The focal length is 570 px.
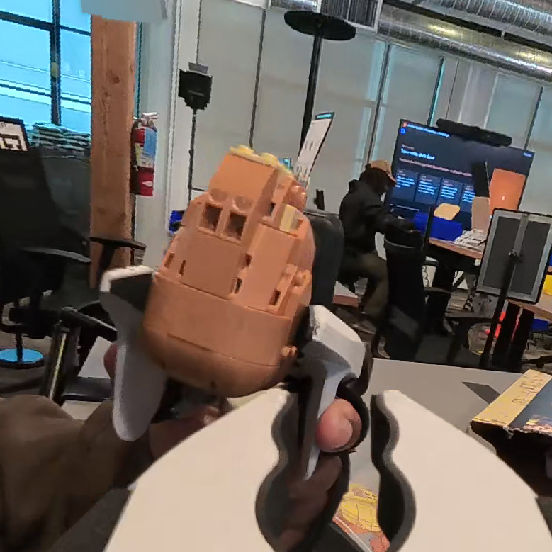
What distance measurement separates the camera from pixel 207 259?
0.589ft

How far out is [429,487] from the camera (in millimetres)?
89

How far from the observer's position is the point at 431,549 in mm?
74

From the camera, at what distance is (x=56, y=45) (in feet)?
19.28

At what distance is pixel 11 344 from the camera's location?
10.560 feet

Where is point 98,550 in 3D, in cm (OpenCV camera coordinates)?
(-2.6, 4.0, 7.8)

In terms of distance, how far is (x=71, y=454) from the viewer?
0.34m

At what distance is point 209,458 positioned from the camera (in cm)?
9.9

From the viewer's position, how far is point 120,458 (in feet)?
1.06

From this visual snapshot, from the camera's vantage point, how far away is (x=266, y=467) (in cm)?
9.6
